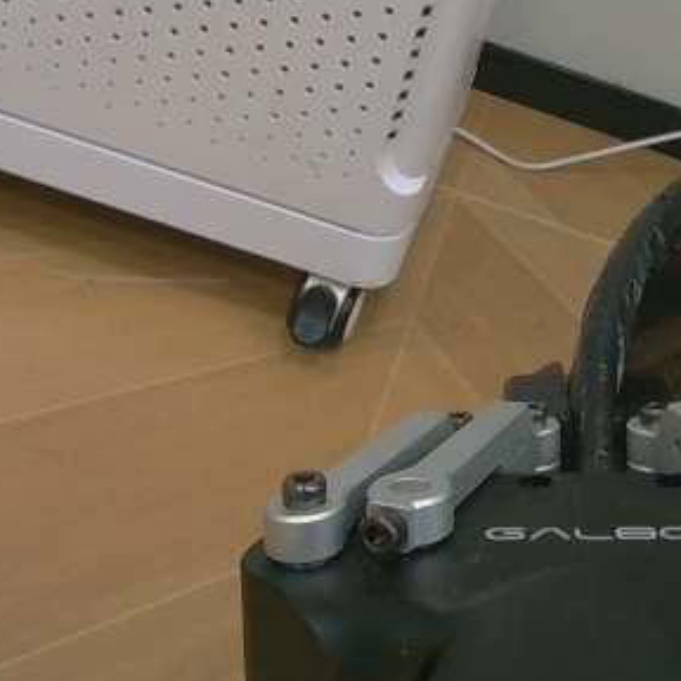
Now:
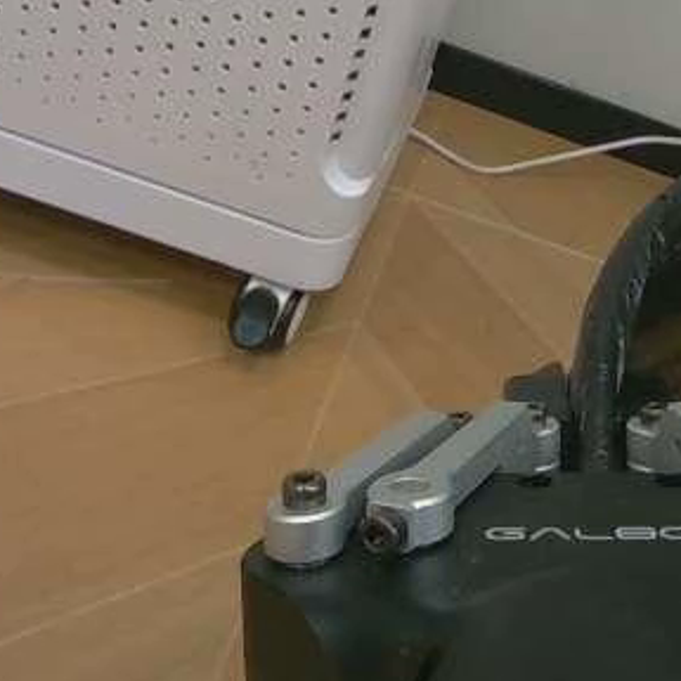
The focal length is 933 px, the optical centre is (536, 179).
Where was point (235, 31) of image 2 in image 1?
[292, 34]
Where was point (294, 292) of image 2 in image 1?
[351, 289]
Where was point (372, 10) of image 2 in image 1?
[428, 10]
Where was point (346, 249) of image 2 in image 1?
[400, 247]
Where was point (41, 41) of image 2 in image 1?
[104, 47]
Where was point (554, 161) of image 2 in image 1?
[595, 157]
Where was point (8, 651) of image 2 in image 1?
[92, 640]
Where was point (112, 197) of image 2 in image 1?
[173, 199]
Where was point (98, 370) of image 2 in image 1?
[163, 368]
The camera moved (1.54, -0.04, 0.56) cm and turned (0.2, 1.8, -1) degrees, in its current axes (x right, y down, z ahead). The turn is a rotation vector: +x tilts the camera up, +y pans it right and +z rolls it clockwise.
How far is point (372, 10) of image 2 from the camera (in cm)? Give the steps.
In image 1: (428, 10)
Lens distortion: small
Corrected for the turn = (428, 10) rotated by (-0.2, -1.8, 1) degrees = (401, 11)
Shift in x = 401 - 372 = 29 px
Pixels from centre = 401 - 536 = -135 px
Depth = (focal length * move right - pixels from centre * move ahead) / shift = (933 * 1.54 - (-135) * 0.56) / 29 = (1436.82 - (-75.6)) / 29 = 1512.42 / 29 = 52.2 cm
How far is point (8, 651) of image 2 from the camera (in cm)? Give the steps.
In image 1: (92, 640)
Lens distortion: too large to triangulate
Estimated depth: about 41.6 cm
